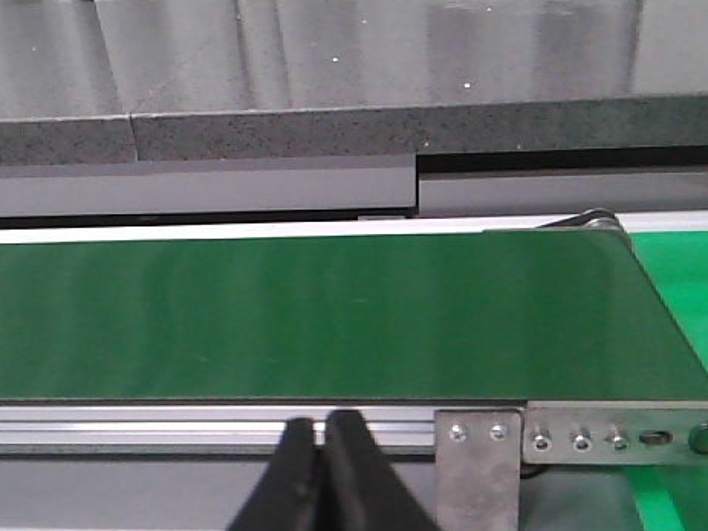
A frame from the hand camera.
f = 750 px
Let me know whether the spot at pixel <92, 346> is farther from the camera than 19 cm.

yes

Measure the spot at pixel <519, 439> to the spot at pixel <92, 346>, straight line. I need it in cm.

19.8

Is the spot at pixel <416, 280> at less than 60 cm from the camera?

yes

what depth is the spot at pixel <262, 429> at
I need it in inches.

12.3

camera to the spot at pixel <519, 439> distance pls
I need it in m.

0.300

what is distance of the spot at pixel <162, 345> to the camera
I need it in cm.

34.9

